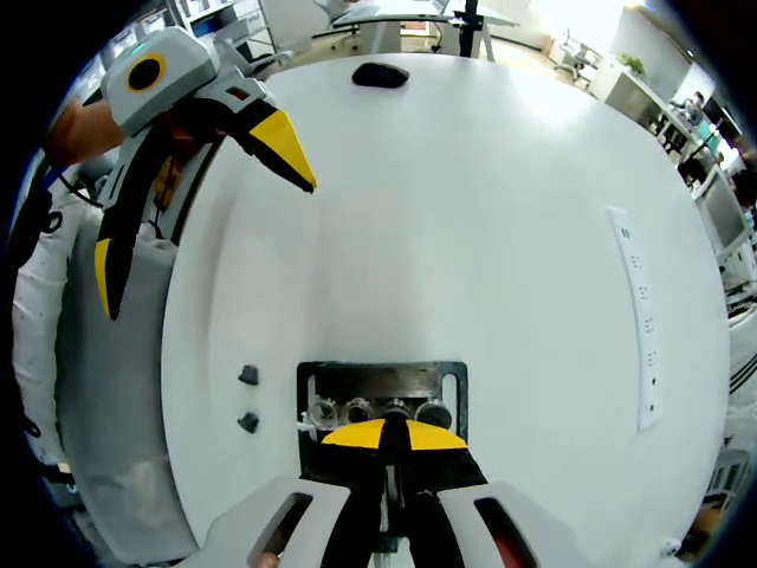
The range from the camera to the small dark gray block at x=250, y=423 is 0.18 m.
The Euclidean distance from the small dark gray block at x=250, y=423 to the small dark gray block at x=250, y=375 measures 0.04 m.
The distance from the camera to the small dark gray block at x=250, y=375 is 0.19 m.
